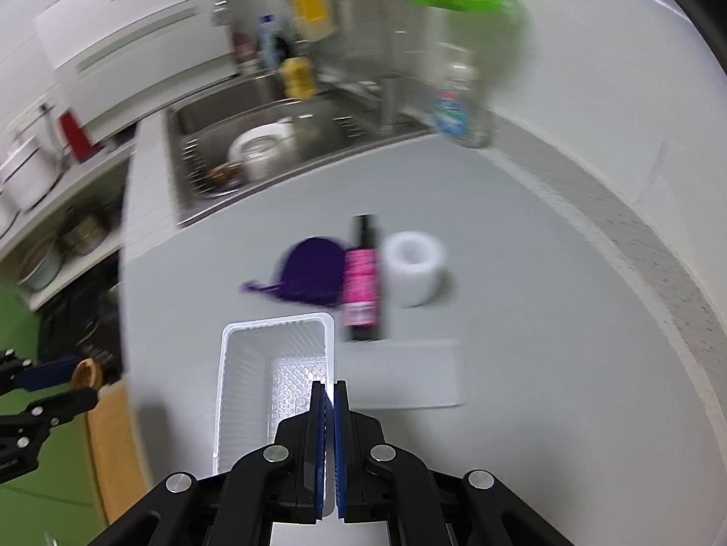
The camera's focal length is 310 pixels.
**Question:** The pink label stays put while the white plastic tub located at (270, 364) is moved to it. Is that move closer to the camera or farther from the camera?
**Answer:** farther

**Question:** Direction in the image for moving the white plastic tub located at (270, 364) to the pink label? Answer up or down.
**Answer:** up

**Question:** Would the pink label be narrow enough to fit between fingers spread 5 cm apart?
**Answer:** yep

